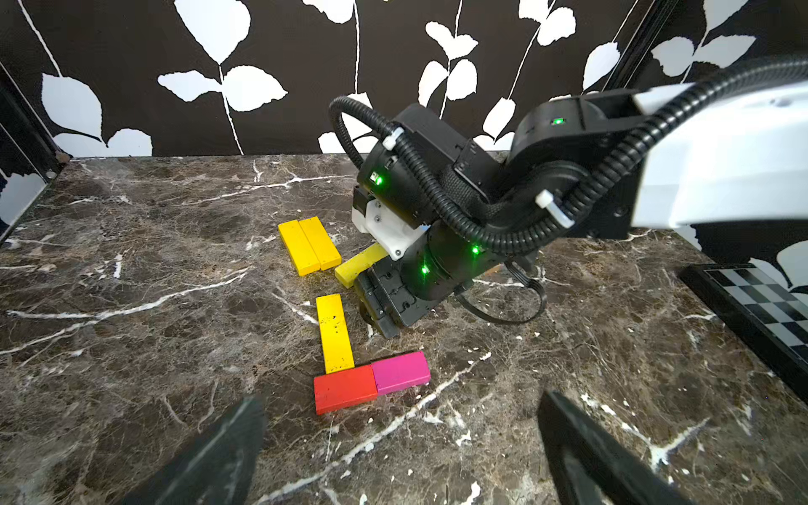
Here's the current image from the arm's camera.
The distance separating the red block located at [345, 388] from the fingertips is 0.21 m.
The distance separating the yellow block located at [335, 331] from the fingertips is 0.24 m.
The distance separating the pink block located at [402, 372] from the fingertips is 0.22 m.
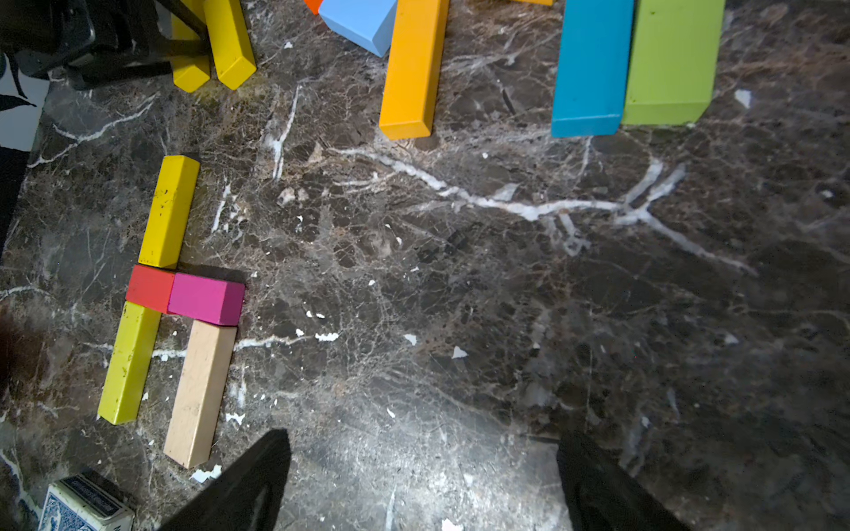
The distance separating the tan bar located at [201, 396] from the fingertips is 0.19 m.
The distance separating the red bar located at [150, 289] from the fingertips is 0.27 m.
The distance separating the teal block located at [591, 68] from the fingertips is 0.17 m.
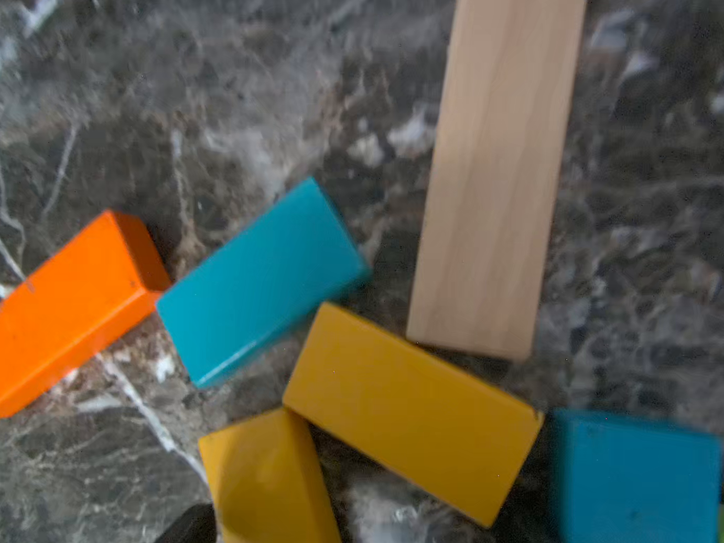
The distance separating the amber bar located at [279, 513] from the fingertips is 0.02 m.
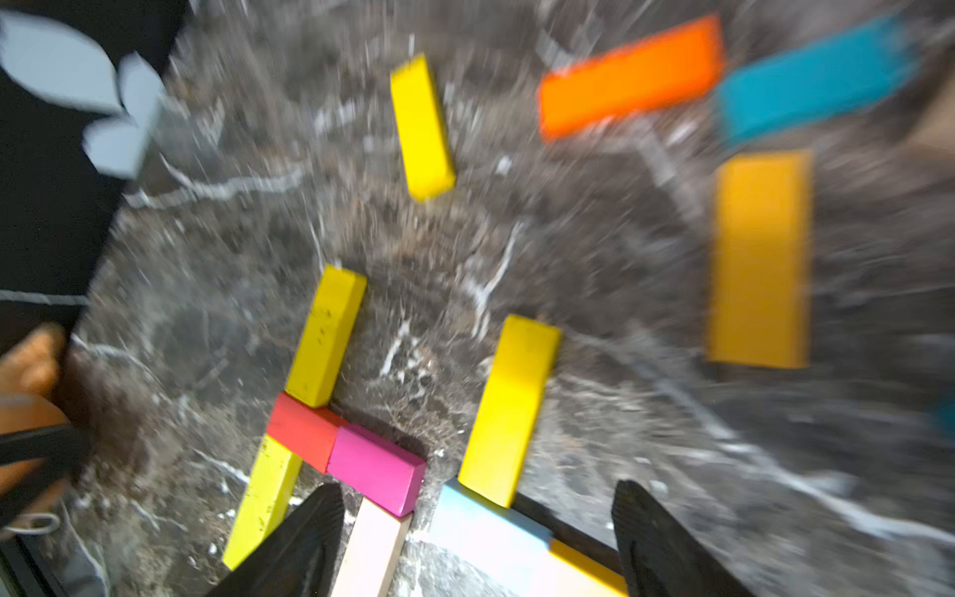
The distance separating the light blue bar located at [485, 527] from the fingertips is 0.10 m.
